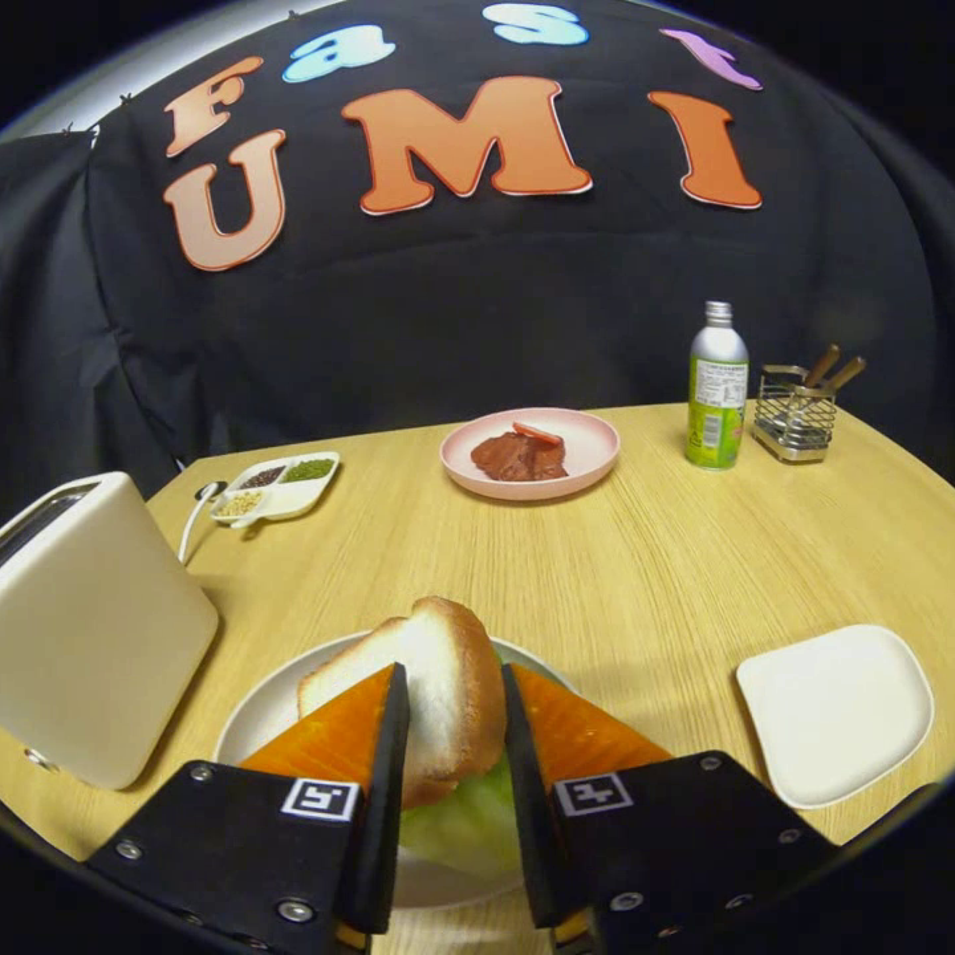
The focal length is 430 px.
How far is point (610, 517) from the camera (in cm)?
38.7
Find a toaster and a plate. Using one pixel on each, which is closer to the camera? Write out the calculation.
Toaster: pixel (104, 661), depth ≈ 16.9 cm
Plate: pixel (588, 433), depth ≈ 52.9 cm
Compare the depths: 16.9 < 52.9
Closer to the camera: toaster
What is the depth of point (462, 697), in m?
0.12
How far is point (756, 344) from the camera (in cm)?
57.6
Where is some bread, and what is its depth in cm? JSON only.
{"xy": [475, 727], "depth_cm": 10.8}
